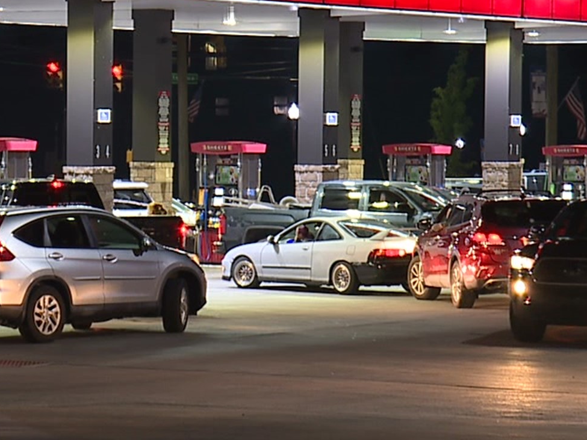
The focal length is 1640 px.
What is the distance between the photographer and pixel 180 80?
5380 centimetres

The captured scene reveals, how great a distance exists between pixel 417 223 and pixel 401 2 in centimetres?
955

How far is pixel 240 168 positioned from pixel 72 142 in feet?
24.4

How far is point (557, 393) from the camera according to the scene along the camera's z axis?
15249 millimetres

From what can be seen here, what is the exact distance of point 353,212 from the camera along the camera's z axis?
114 ft

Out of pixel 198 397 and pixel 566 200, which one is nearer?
pixel 198 397

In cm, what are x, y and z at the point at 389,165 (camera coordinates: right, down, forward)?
(276, -157, 4761)

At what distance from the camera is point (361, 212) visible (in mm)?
34865

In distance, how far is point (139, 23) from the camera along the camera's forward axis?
4133 centimetres

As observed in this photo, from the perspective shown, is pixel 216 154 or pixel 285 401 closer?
pixel 285 401

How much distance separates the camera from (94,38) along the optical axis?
36348 mm

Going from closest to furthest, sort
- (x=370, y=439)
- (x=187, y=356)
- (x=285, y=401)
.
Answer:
(x=370, y=439) → (x=285, y=401) → (x=187, y=356)

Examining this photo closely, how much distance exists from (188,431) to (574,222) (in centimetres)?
975

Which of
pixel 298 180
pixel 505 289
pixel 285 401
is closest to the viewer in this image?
pixel 285 401

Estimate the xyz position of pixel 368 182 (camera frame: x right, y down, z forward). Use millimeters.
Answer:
(1636, -827, 35864)

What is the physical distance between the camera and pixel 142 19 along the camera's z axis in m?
41.2

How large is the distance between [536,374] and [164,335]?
19.4 feet

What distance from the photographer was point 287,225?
36046 mm

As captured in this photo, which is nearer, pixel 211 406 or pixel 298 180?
pixel 211 406

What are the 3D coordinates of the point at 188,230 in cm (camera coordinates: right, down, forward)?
(-206, 21, 3207)

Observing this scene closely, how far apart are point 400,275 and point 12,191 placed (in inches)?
275

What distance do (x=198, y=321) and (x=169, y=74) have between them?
19.6 metres

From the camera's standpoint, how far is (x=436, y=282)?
26.8 metres
